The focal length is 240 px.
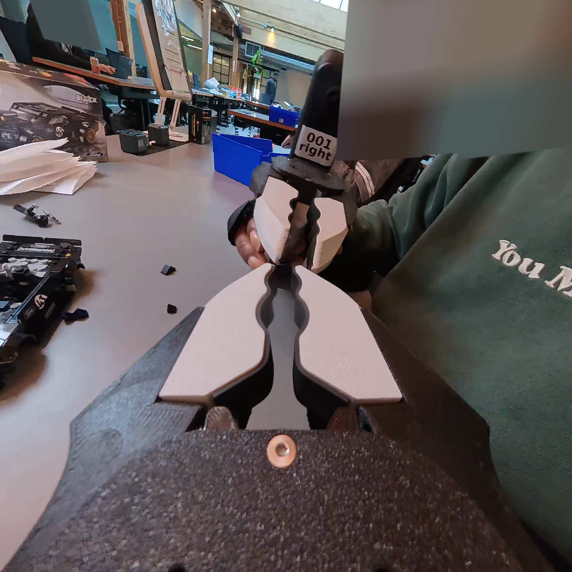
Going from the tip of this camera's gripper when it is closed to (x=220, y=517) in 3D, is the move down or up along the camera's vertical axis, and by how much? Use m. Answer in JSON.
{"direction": "down", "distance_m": 0.048}

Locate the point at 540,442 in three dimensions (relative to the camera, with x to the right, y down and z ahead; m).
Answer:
(0.137, 0.084, 0.129)

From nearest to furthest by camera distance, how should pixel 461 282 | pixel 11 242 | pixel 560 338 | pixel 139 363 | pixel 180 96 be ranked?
pixel 139 363 → pixel 560 338 → pixel 461 282 → pixel 11 242 → pixel 180 96

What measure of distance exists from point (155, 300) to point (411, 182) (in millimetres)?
917

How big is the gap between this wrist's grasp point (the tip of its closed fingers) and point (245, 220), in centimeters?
9.3

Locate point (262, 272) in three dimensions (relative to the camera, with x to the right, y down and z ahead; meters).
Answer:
(-0.012, -0.007, 0.117)

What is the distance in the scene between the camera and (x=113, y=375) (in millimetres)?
188

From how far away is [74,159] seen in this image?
1.425 feet

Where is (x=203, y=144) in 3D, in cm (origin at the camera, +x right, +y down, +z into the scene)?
(-36.9, -63.5, 107.5)

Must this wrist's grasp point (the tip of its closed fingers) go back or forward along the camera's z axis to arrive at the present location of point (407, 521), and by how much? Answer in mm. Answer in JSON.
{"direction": "back", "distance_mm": 103}

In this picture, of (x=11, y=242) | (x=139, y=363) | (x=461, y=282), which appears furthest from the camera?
(x=11, y=242)

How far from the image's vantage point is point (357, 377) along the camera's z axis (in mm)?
69

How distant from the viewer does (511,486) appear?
0.446 ft

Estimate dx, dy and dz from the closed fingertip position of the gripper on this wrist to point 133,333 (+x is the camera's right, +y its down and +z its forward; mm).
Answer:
(-140, 53, 78)

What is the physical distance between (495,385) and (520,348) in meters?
0.029

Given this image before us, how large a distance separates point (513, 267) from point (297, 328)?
19.3 centimetres

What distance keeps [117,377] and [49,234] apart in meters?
0.251

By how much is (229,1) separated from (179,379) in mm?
7200

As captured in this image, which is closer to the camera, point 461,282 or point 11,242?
point 461,282

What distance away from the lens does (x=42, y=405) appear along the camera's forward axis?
0.162 m

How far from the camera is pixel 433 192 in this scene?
1.024ft

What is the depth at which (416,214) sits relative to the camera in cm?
33.3

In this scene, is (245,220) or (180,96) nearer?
(245,220)

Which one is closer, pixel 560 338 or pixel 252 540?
pixel 252 540

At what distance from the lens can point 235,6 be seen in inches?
192.35

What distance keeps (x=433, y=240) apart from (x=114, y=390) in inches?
11.88

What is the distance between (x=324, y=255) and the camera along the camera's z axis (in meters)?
0.153
